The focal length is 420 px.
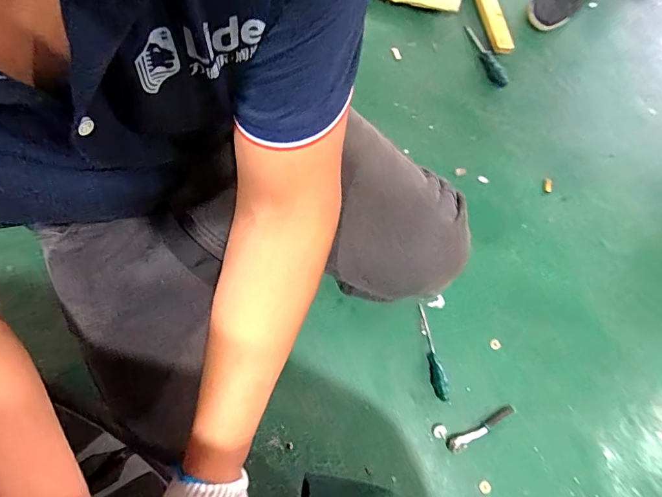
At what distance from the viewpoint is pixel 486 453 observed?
777mm

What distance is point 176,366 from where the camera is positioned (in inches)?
19.42

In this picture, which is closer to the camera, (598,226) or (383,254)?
(383,254)

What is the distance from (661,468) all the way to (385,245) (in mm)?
824

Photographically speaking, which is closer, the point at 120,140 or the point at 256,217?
the point at 120,140

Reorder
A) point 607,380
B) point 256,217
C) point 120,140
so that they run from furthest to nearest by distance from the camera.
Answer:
point 607,380 → point 256,217 → point 120,140

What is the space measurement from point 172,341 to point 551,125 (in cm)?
97.2

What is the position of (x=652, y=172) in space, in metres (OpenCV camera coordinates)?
(0.715, -0.169, 0.955)

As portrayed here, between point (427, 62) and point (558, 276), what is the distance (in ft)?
1.89

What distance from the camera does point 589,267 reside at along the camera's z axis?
0.89 metres

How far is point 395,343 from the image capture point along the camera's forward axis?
0.83m

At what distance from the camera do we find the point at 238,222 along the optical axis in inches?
14.88

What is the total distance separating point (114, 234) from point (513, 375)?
0.74 m

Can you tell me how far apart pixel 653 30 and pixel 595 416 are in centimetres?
98.5

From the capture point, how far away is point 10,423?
0.30 meters

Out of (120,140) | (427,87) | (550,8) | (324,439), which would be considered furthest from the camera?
(550,8)

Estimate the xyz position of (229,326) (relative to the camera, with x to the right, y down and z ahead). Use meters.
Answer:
(-0.091, 0.070, 0.370)

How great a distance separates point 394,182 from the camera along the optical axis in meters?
0.38

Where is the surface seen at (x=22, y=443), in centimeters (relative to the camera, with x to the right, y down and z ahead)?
(-22.9, 14.5, 30.4)

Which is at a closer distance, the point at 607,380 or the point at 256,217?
the point at 256,217

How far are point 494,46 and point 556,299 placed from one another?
0.61 metres

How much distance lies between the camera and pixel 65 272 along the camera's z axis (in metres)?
0.48

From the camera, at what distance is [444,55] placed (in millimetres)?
1027
